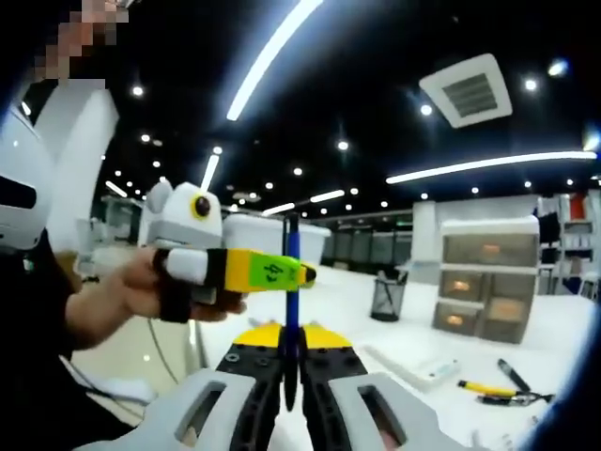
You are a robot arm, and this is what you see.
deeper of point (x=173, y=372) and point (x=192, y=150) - Point (x=192, y=150)
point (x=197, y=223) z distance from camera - 0.18 m
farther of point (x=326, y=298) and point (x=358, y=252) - Point (x=358, y=252)
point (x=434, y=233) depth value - 4.34 m
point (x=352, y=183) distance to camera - 4.72 m
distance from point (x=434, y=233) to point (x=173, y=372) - 5.78 m
